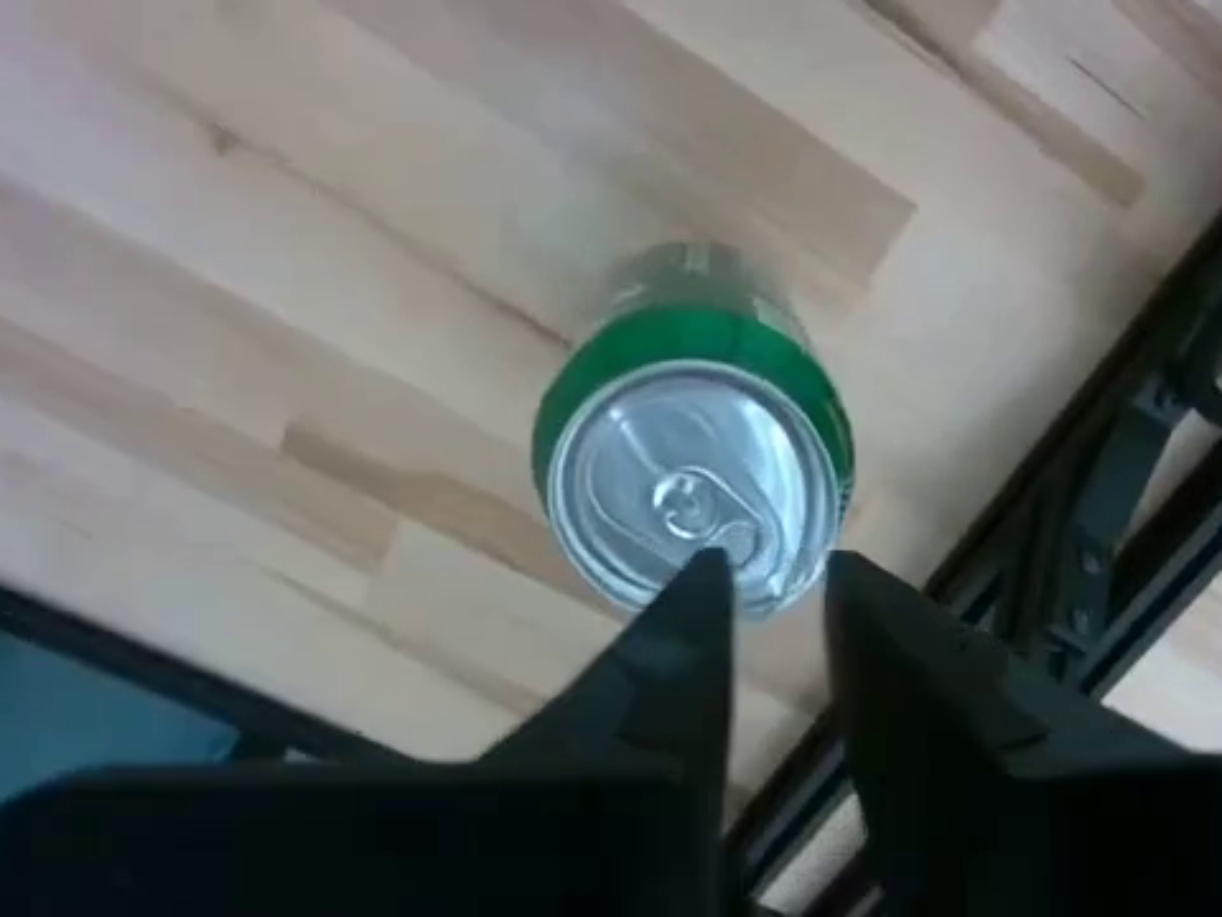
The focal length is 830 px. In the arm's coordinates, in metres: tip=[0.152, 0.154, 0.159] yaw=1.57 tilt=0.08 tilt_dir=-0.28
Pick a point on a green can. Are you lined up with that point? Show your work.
Green can: pixel (691, 497)
Where the gripper would land: (782, 449)
Error right in the picture ~ -0.016 m
Error up in the picture ~ -0.009 m
Picture right, in the arm's axes = (cos(yaw), sin(yaw)) = (cos(1.57), sin(1.57)) = (0.001, 1.000)
Picture up, in the arm's axes = (-sin(yaw), cos(yaw)) = (-1.000, 0.001)
Move = error right * picture right + error up * picture up = -0.016 * (0.001, 1.000) + (-0.009) * (-1.000, 0.001) = (0.009, -0.016) m
Target = tip + move = (0.152, 0.154) + (0.009, -0.016) = (0.161, 0.138) m
Length of the move = sqrt(0.009**2 + (-0.016)**2) = 0.018 m
Lined up (within 0.02 m)? 0.018 < 0.02, so yes
